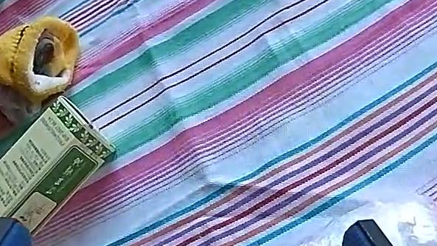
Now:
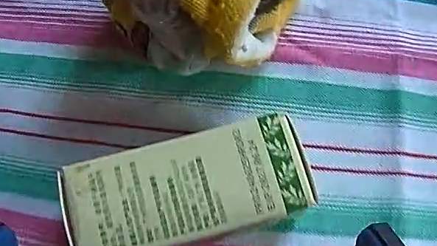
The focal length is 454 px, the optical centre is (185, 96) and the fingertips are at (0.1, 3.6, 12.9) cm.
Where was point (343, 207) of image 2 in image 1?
[138, 128]
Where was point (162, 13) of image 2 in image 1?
out of view
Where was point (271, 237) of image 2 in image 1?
[107, 167]
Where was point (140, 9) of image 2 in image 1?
out of view
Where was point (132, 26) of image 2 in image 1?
out of view
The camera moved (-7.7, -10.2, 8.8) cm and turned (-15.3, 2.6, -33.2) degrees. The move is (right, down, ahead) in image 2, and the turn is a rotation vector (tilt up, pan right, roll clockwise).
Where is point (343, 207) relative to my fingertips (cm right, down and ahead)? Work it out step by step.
In image 1: (138, 128)
Lens distortion: large, but it has little effect on this depth
Corrected for the turn = (138, 128) rotated by (15.3, -2.6, 33.2) degrees = (142, -26)
Parallax in y = -26 - 207 = -233 px
Pixels from centre = -26 - 96 = -122 px
Depth = (focal length · move down - pixels from centre · move ahead) / parallax = (454 · (-10.2) - (-122) · 8.8) / (-233) = (-4630.8 - (-1073.6)) / (-233) = -3557.2 / (-233) = 15.3 cm
Right of the camera ≈ 5.7 cm
Down from the camera ≈ 4.0 cm
Offset = (right, down, depth) - fingertips = (5.7, 4.0, 15.3) - (0.1, 3.6, 12.9) = (5.6, 0.4, 2.4) cm
Between the fingers? no
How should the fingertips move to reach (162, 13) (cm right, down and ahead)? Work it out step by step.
In image 1: out of view, so can't triangulate
Depth ≈ 14.3 cm
Right of the camera = (x - centre x) · depth / focal length = (162 - 185) · 14.3 / 454 = -0.7 cm
Down from the camera = (y - centre y) · depth / focal length = (13 - 96) · 14.3 / 454 = -2.6 cm
Offset = (right, down, depth) - fingertips = (-0.7, -2.6, 14.3) - (0.1, 3.6, 12.9) = (-0.8, -6.2, 1.4) cm
Between the fingers? no
